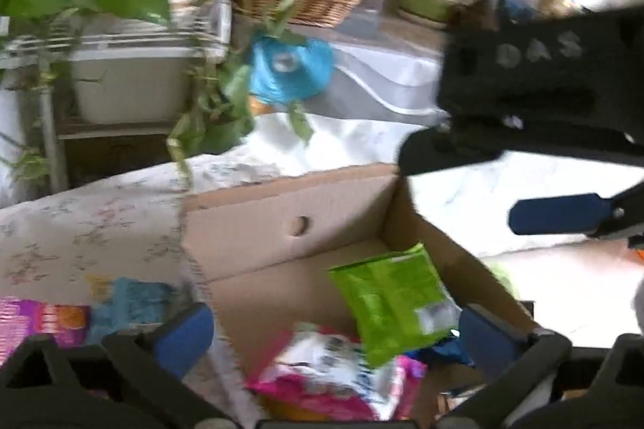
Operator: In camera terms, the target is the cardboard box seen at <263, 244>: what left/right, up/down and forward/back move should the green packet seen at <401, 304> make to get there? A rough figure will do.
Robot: left: 93 millimetres, then up: 30 millimetres, then forward: 68 millimetres
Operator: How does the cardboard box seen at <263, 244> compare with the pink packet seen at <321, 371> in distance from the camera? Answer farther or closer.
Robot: farther
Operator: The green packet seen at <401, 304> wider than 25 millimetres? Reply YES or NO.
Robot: YES
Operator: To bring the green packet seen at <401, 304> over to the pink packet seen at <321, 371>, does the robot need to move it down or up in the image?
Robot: down
